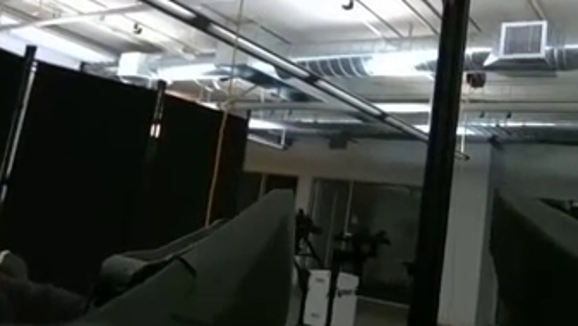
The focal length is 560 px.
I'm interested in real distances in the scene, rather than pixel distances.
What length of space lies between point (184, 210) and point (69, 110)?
2.085 feet

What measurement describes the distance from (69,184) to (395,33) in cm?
296.7

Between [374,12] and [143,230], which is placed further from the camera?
[374,12]

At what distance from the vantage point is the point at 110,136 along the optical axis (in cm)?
232.1

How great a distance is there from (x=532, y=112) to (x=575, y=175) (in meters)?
0.772

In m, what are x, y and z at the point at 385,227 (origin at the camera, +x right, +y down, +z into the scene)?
(0.924, 0.608, 5.322)

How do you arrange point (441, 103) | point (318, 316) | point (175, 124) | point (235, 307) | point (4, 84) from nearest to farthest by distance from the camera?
1. point (235, 307)
2. point (441, 103)
3. point (4, 84)
4. point (175, 124)
5. point (318, 316)

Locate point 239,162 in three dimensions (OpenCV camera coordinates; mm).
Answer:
(-232, -8, 2697)

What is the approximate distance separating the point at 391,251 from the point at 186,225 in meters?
3.114

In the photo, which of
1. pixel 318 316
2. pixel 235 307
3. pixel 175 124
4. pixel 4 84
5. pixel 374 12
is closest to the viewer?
pixel 235 307

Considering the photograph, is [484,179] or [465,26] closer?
[465,26]

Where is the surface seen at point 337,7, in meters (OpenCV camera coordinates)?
(0.365, -1.172, 4.110)

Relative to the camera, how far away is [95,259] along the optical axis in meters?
2.270

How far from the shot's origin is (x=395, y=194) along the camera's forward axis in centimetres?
537.3

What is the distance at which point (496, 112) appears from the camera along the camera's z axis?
5221 mm

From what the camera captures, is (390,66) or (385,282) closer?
(390,66)

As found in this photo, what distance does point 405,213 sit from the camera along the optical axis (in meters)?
5.300

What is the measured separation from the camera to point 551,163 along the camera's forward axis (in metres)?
5.313

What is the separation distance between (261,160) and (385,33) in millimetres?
1949

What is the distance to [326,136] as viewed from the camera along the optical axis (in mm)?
5598

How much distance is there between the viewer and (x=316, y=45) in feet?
15.518

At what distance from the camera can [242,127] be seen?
271.6 cm

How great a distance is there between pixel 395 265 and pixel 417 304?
4487 mm
